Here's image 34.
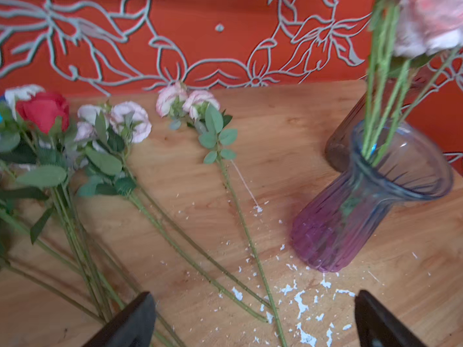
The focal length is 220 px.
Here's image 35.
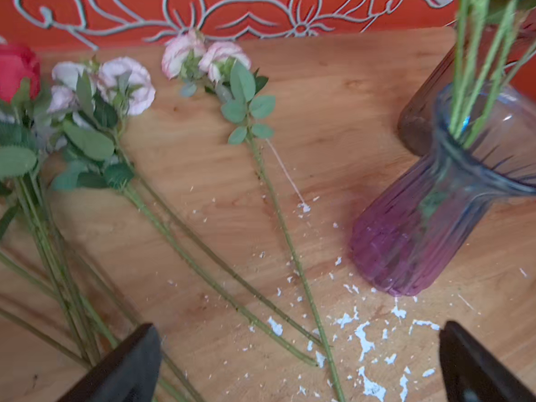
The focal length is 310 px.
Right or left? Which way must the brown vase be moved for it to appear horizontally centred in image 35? Left.
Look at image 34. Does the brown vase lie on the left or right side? Right.
